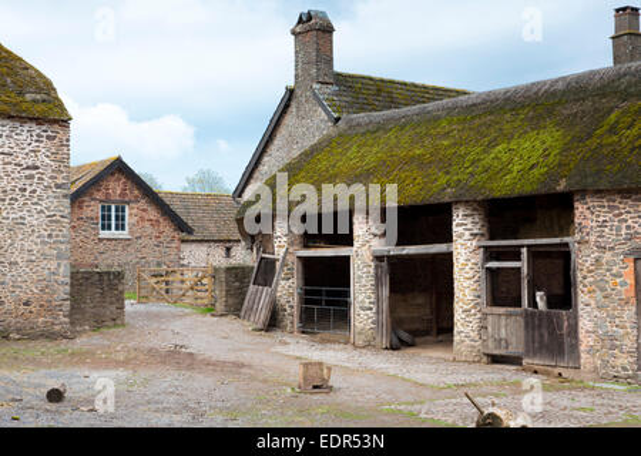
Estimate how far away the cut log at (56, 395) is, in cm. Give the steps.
Edges: (45, 393), (66, 393)
Physical span ≈ 28.6 cm
Span in the image = 66 − 45 = 21 px
Focal length ≈ 760 px
Depth = focal length × physical span / span in the image = 760 × 28.6 / 21 = 1035.0 cm
